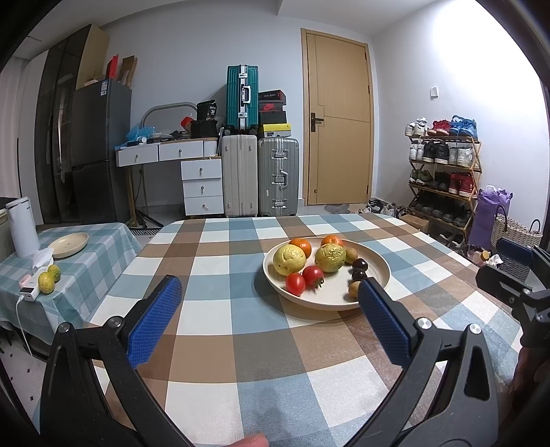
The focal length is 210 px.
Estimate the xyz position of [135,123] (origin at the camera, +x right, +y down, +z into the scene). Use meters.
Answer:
(-1.454, -0.992, 1.803)

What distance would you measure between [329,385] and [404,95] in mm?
2611

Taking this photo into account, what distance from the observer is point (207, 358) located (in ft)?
0.562

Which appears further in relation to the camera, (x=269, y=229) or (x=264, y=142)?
(x=264, y=142)

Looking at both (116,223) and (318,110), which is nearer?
(116,223)

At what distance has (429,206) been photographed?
142.2 centimetres

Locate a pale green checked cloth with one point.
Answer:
[86, 275]

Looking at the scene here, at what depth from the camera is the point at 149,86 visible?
1710 mm

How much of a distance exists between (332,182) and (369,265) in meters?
2.256

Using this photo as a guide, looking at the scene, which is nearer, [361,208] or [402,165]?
[402,165]

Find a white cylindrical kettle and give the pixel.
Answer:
(22, 227)

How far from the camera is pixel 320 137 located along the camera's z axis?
2.253 meters

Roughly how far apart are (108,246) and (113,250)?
0.043m

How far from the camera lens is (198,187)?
5.595 ft

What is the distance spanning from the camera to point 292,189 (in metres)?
1.836

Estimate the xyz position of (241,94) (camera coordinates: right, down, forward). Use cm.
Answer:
(-23.2, -102.1, 156.4)

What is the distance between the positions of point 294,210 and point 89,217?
2.036 m

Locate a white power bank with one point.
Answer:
(29, 292)

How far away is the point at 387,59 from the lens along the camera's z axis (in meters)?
1.776

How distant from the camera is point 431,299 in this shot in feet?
0.748

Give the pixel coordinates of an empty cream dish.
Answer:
[69, 245]
